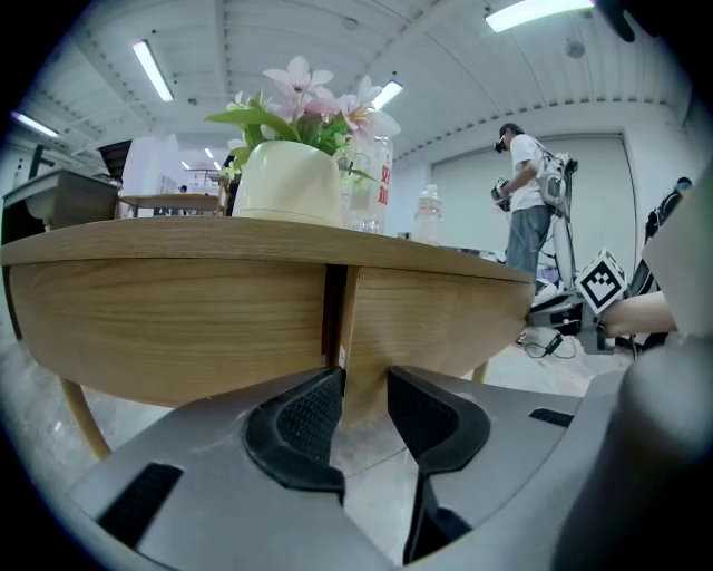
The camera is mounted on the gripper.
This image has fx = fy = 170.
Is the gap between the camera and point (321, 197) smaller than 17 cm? yep
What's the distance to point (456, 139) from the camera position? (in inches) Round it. 89 in
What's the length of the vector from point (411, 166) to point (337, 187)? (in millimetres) 4251 mm
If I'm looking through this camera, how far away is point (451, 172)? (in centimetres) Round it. 268 cm
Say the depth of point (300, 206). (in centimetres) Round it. 11 cm
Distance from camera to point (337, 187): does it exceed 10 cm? yep
